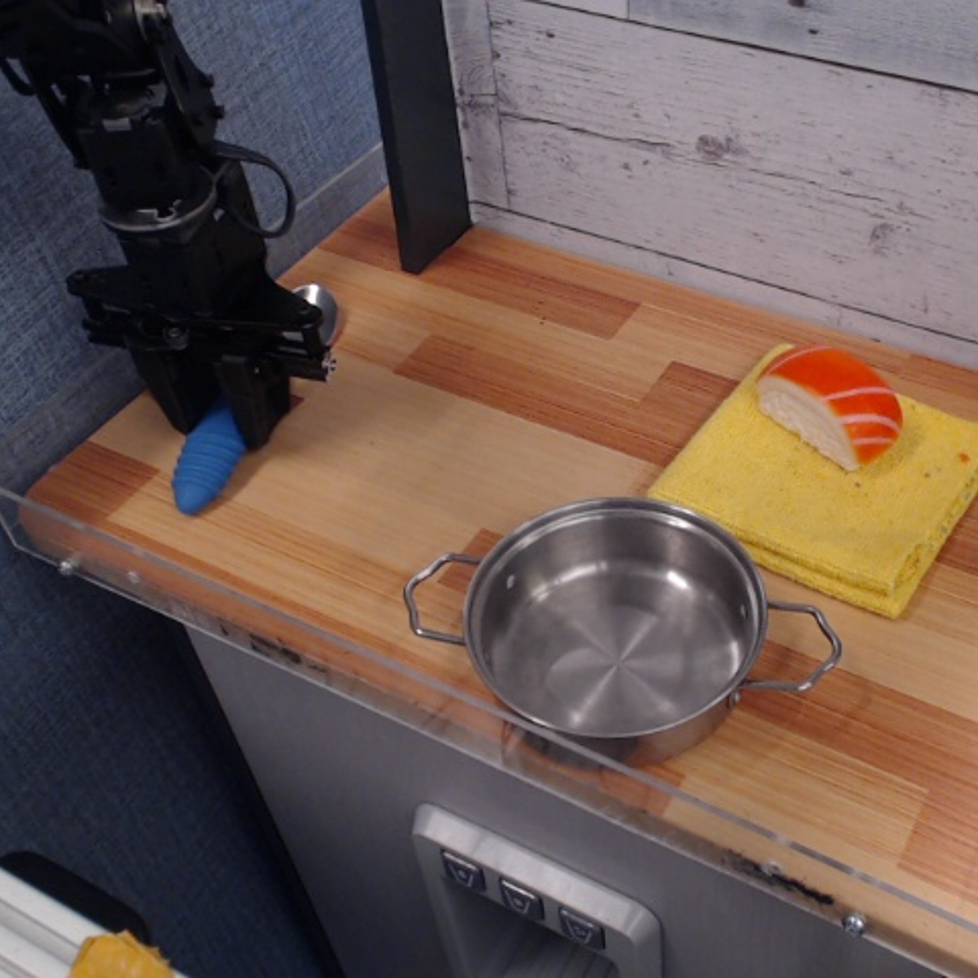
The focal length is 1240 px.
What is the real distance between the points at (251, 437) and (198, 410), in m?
0.030
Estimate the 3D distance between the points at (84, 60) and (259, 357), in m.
0.126
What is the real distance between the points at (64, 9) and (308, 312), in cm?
14.3
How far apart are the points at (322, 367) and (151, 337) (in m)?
0.067
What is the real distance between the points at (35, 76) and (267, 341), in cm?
12.1
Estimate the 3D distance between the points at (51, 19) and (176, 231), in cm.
9.6
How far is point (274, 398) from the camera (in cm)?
50.0
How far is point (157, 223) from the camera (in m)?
0.416
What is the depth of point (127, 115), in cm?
39.9
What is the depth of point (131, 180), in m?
0.412
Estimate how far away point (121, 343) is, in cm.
48.3
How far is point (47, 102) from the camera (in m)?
0.390
